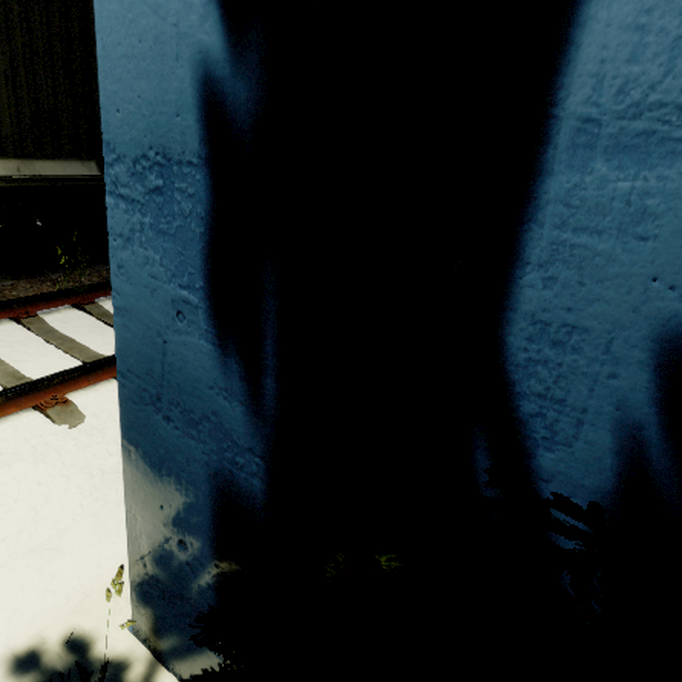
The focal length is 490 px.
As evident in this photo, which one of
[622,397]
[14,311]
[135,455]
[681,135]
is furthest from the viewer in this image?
[14,311]

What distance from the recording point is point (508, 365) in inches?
64.0

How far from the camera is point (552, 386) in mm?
1568

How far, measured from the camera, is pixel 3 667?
2415mm

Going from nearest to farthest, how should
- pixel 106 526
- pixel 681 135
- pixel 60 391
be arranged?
1. pixel 681 135
2. pixel 106 526
3. pixel 60 391

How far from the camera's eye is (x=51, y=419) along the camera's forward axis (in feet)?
13.2

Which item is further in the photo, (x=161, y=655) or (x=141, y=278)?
(x=161, y=655)

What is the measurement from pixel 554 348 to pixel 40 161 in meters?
8.15

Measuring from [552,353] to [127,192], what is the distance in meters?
1.51

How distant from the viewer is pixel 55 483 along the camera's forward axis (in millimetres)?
3470

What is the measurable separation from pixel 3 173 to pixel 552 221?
783cm

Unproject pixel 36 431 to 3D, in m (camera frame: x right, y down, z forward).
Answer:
(-2.48, 0.73, 3.89)

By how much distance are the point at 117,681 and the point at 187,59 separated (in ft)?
9.13

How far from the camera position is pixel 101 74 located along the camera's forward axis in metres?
1.58

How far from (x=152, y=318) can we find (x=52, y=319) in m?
5.06

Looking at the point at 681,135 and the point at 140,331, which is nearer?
the point at 681,135

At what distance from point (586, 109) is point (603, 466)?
1037mm

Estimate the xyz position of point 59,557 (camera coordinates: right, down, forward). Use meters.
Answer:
(-1.77, 1.35, 3.03)

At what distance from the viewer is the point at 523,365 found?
5.24ft

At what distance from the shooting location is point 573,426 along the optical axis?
61.7 inches

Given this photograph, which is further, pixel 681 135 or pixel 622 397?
pixel 622 397

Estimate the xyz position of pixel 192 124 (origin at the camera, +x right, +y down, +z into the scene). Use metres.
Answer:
(-0.44, -0.65, 1.42)

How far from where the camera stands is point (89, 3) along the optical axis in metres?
7.12
